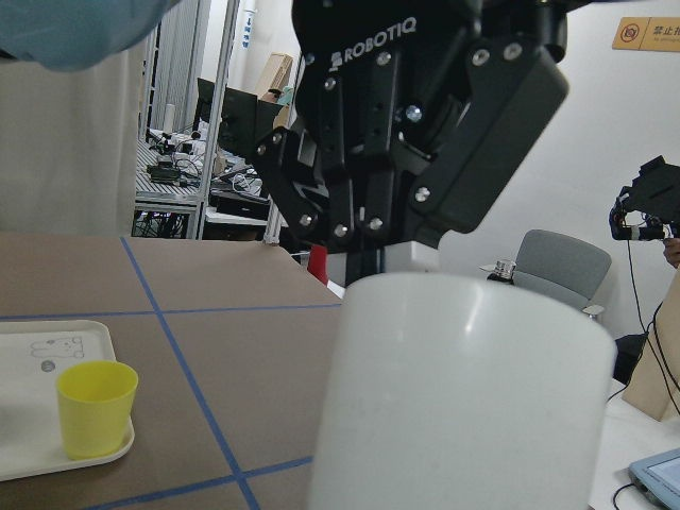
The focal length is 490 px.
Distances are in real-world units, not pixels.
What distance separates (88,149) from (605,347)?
5.699ft

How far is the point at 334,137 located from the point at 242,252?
109.9cm

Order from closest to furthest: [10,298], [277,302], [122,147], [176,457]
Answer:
[176,457] < [10,298] < [277,302] < [122,147]

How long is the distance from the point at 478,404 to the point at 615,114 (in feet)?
9.269

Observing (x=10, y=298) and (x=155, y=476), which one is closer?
(x=155, y=476)

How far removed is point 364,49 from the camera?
0.605 feet

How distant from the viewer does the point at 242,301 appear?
0.974 m

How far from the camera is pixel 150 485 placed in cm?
50.0

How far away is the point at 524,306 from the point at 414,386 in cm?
3.3

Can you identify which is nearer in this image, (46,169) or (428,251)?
(428,251)

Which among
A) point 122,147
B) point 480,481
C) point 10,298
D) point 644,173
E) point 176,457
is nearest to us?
point 480,481

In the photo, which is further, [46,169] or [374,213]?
[46,169]

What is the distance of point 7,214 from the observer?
153.5 cm

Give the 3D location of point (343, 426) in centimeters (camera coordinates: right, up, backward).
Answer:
(0.1, -4.6, -12.9)

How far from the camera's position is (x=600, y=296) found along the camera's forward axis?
251.8 cm

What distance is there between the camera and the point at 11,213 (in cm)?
153.8

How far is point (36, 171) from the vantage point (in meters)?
1.531

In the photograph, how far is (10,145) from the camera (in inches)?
57.77

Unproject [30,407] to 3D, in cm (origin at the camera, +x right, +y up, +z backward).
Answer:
(-35.9, -17.8, -56.5)

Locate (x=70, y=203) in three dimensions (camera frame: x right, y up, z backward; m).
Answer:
(-0.891, 0.164, -1.615)

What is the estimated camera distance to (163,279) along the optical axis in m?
0.990

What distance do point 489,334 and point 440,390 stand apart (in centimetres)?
1.8

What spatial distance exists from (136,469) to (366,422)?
1.596ft
